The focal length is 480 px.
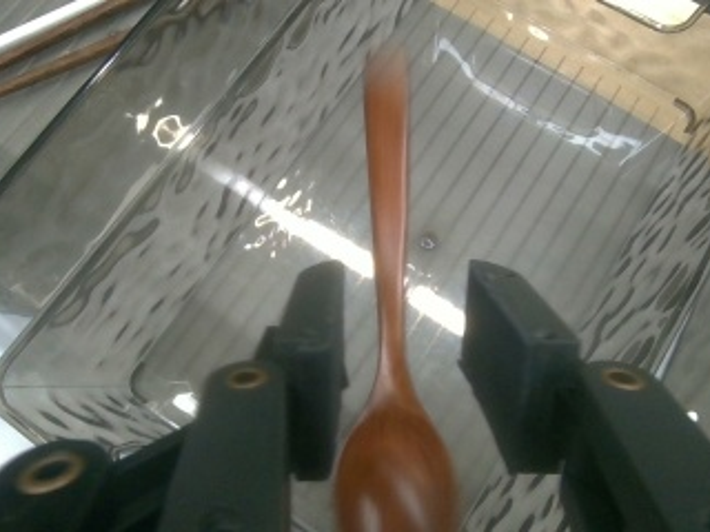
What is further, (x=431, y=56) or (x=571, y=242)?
(x=431, y=56)

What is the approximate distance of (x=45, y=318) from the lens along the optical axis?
0.454 ft

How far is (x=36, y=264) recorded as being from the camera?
0.173 meters

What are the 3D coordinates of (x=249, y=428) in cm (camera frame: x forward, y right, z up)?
(6.0, -1.3, -2.0)

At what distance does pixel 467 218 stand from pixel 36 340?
0.169 meters

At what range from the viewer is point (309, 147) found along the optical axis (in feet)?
0.747

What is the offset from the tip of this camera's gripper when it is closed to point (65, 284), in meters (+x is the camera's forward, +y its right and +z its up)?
(0.028, -0.094, 0.003)

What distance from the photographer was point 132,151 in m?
0.180

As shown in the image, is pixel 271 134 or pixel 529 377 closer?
pixel 529 377

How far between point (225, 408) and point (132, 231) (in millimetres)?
110

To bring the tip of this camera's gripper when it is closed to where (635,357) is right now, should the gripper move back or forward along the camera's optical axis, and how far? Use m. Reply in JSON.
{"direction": "forward", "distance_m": 0.031}

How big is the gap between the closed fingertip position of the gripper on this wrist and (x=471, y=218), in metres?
0.118

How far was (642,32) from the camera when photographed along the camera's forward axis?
8.42 inches

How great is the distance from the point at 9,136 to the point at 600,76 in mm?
288

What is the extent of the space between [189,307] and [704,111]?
9.94 inches

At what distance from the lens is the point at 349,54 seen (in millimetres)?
235

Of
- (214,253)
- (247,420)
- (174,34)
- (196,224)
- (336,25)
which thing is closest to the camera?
(247,420)

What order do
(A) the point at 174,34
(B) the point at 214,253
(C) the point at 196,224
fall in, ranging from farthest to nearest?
(B) the point at 214,253, (C) the point at 196,224, (A) the point at 174,34

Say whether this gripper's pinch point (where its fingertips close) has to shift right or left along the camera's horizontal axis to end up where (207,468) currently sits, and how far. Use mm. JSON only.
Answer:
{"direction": "left", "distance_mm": 26}

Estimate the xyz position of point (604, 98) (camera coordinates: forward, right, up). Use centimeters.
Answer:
(23.0, 12.0, 8.1)

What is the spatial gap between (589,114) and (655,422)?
206 mm

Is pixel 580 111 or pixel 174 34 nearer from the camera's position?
pixel 174 34

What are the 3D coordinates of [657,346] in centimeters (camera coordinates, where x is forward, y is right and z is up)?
(13.5, 8.6, -2.3)

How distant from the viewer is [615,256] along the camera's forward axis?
0.213m

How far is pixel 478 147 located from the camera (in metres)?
0.226

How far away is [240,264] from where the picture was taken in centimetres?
21.6

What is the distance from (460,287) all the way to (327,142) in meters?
0.091
